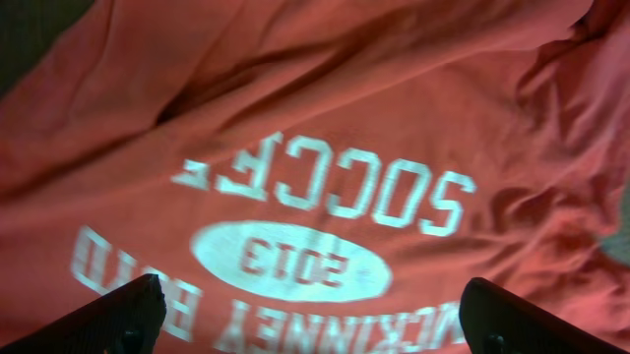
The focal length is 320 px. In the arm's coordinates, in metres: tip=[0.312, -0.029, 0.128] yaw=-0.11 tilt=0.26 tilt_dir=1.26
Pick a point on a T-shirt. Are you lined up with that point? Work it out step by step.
T-shirt: at (320, 156)
Going straight down, the gripper lands at: (302, 191)
Gap right in the picture ≈ 0.012 m
Gap up in the picture ≈ 0.025 m
Picture right, in the arm's axes = (cos(yaw), sin(yaw)) = (cos(-0.11), sin(-0.11)) = (0.994, -0.110)
Picture up, in the arm's axes = (-sin(yaw), cos(yaw)) = (0.110, 0.994)
Move = gap right × picture right + gap up × picture up = 0.012 × (0.994, -0.110) + 0.025 × (0.110, 0.994) = (0.015, 0.024) m
Goal = tip + move = (0.312, -0.029) + (0.015, 0.024) = (0.327, -0.005) m
Distance to move = √(0.015² + 0.024²) = 0.028 m
Lined up (within 0.02 m)? 0.028 ≥ 0.02, so no
